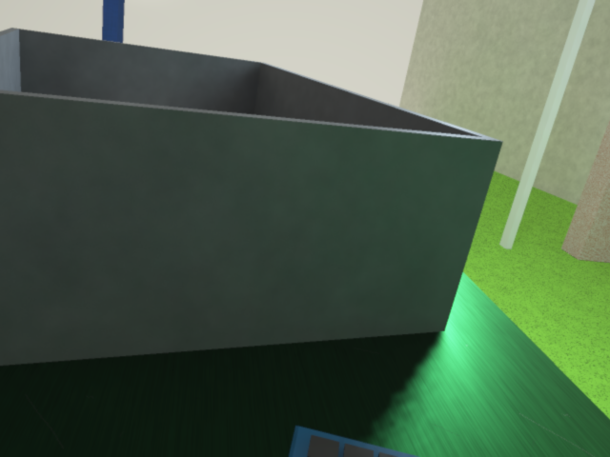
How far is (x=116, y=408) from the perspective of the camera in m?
0.297

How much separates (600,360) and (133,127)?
1.827 metres

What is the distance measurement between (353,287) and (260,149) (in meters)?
0.136

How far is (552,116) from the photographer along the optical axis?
235.6 centimetres

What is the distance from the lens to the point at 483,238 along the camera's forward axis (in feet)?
8.826

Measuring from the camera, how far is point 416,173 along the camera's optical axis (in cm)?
37.6

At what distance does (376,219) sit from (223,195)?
0.118 meters

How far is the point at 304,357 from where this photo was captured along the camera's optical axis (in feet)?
1.243

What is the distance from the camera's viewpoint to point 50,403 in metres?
0.291

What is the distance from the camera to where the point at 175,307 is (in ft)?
1.128

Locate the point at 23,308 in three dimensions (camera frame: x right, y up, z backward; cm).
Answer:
(-17.3, -4.9, -30.5)

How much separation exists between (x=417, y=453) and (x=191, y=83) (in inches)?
28.33

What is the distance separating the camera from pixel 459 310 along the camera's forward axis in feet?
1.625

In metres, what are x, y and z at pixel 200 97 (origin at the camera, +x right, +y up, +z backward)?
(-0.181, 0.227, -0.873)

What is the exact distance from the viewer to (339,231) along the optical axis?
370 mm

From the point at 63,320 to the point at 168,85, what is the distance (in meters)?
0.612

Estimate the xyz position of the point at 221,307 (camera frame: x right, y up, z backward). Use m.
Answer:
(-0.059, -0.056, -0.358)

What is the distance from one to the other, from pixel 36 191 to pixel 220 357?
0.166m
